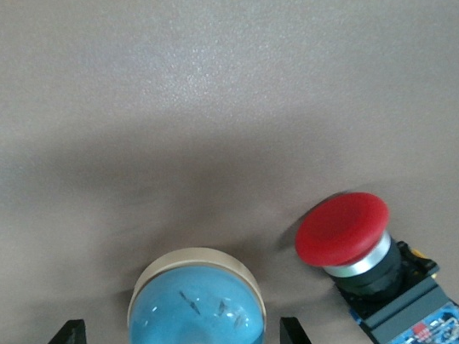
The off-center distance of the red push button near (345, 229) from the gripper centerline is 61 mm right.
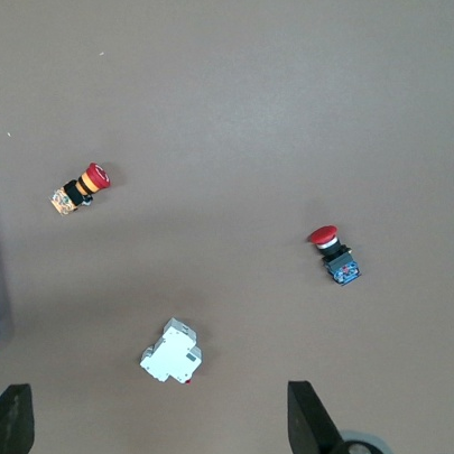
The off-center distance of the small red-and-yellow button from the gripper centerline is 126 mm left.
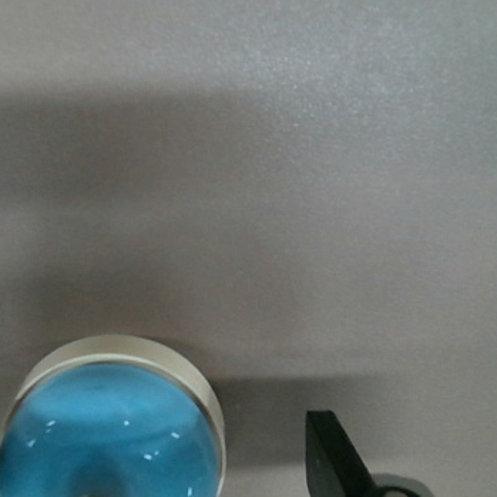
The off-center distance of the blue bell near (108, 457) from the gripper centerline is 6 mm left.
